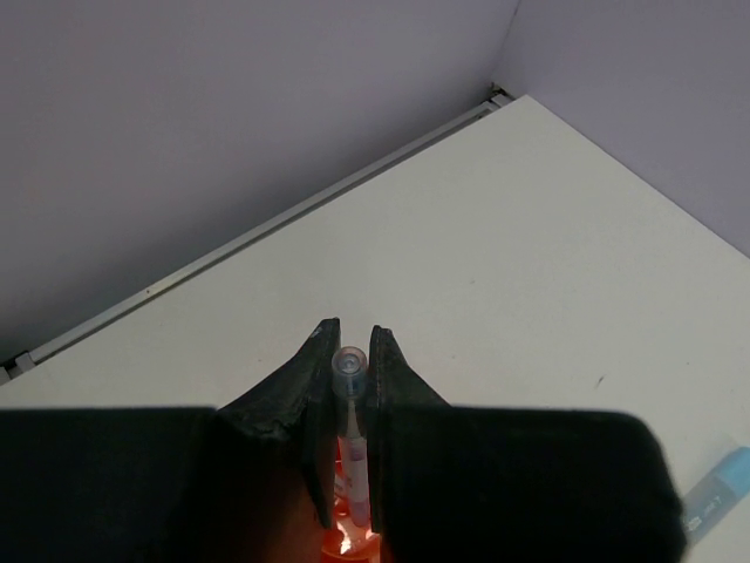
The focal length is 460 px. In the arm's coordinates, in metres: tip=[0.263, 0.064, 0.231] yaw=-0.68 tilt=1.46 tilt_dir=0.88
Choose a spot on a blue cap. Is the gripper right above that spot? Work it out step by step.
Blue cap: pixel (730, 463)
Spot straight below the gripper: (315, 471)
Error right in the image: about 0.329 m
Error up in the image: about 0.015 m
Image right, in the arm's axes = (cos(yaw), sin(yaw)) = (cos(-0.68), sin(-0.68)) = (0.778, -0.629)
Image up, in the arm's axes = (-sin(yaw), cos(yaw)) = (0.629, 0.778)
Move = error right * image right + error up * image up = 0.329 * (0.778, -0.629) + 0.015 * (0.629, 0.778) = (0.265, -0.195) m
Goal = tip + move = (0.263, 0.064) + (0.265, -0.195) = (0.528, -0.131) m
Distance to move = sqrt(0.265^2 + (-0.195)^2) = 0.329 m
Lined up (within 0.02 m)? 0.329 >= 0.02, so no
